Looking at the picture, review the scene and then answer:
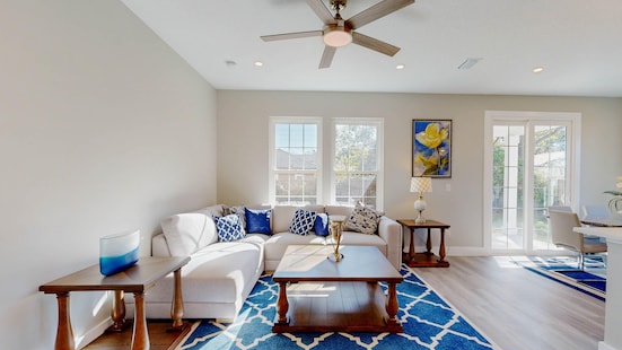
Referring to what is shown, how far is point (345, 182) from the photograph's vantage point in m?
4.61

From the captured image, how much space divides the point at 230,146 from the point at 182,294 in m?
2.75

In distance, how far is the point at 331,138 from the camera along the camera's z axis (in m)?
4.55

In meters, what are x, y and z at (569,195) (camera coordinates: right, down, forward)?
(4.42, 0.36, 4.39)

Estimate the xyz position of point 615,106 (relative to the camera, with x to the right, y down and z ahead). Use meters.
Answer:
(5.22, -1.16, 4.41)

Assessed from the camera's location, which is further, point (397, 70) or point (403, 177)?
point (403, 177)

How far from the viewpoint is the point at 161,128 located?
9.97 ft

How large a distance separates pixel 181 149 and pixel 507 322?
154 inches

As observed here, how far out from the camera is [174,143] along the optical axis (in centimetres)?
329

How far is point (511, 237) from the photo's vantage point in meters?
4.44

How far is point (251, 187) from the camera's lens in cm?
458

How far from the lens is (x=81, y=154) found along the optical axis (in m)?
2.04

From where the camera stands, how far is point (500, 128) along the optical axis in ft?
14.8

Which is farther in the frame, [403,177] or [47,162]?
[403,177]

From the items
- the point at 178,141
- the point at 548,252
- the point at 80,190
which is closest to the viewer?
the point at 80,190

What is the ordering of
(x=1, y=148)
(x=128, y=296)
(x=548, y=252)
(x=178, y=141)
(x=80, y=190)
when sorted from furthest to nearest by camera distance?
1. (x=548, y=252)
2. (x=178, y=141)
3. (x=128, y=296)
4. (x=80, y=190)
5. (x=1, y=148)

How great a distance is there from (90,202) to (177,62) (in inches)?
78.4

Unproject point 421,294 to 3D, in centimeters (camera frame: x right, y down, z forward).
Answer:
(123, 132, 289)

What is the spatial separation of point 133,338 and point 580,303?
4.03 metres

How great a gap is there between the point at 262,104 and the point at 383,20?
8.41ft

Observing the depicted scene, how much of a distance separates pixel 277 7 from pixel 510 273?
13.9 ft

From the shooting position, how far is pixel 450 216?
4465mm

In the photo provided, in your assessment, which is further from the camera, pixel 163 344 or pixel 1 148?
pixel 163 344
